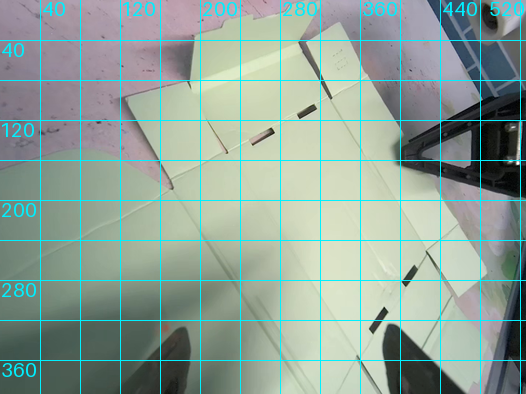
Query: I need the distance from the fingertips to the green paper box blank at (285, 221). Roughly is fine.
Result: approx 3 inches
